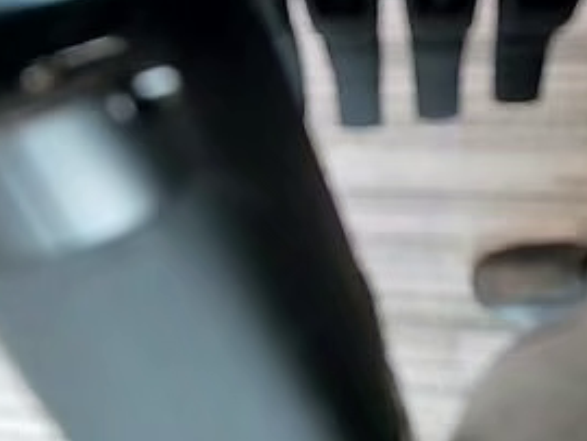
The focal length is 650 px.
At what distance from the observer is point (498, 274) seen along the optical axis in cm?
58.6

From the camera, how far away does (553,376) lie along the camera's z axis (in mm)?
98

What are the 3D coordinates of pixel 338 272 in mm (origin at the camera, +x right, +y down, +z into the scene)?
(5, 6, 74)

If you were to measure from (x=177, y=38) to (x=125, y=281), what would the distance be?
2.2 centimetres

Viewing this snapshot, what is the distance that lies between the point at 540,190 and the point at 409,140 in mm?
134

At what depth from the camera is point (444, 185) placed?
61.7 centimetres

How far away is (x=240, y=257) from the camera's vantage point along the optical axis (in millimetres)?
66

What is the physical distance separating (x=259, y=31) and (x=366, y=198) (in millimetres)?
595

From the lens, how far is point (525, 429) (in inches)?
3.62

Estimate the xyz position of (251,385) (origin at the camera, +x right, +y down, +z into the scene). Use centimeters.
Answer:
(-0.4, 1.6, 7.2)

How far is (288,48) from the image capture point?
70 millimetres

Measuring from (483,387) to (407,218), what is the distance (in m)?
0.532

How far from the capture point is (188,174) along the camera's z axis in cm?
6.1

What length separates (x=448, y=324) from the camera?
0.633 metres

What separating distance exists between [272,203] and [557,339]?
2.64 inches

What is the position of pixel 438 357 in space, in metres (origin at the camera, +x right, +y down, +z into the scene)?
(0.140, 0.132, 0.641)

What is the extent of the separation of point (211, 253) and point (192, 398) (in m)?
0.016

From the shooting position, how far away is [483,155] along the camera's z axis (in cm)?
59.7
